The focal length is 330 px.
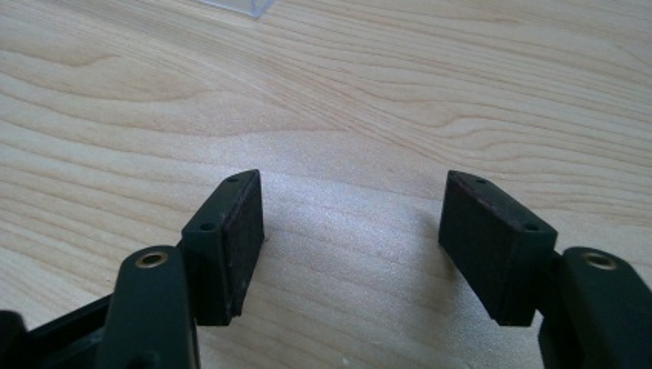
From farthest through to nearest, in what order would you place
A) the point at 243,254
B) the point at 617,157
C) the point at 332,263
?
the point at 617,157
the point at 332,263
the point at 243,254

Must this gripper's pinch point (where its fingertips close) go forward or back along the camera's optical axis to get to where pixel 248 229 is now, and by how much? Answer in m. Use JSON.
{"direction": "back", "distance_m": 0.030}

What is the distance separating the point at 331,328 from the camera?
9.3 cm

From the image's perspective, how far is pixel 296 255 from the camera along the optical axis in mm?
103

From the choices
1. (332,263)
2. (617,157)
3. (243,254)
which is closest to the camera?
(243,254)

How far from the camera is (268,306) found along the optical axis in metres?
0.096

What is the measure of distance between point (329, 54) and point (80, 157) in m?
0.107

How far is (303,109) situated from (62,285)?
99 millimetres

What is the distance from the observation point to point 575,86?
140 mm

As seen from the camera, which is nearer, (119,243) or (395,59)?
(119,243)

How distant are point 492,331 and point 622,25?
0.168m

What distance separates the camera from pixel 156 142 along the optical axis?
0.407ft

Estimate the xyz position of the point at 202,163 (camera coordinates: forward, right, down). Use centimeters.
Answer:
(11.9, -4.3, -0.8)

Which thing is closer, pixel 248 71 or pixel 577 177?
pixel 577 177

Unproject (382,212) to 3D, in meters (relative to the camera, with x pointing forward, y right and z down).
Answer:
(0.111, 0.020, 0.009)

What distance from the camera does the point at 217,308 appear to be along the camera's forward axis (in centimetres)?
6.7

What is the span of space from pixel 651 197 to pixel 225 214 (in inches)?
5.61

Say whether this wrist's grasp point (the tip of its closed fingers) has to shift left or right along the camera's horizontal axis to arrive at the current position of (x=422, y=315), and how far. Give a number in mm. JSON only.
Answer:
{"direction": "right", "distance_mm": 20}

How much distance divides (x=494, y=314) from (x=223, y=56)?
0.140m

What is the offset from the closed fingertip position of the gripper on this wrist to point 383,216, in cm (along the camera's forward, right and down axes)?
(0.0, 1.1, 0.7)

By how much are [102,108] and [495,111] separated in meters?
0.158

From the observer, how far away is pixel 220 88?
0.137m

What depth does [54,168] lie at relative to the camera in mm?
118

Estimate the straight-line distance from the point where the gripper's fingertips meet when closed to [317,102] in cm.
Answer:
4.5

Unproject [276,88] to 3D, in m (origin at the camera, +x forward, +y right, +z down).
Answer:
(0.138, -0.019, -0.040)

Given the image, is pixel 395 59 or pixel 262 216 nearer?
pixel 262 216

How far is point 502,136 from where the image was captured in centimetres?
12.7
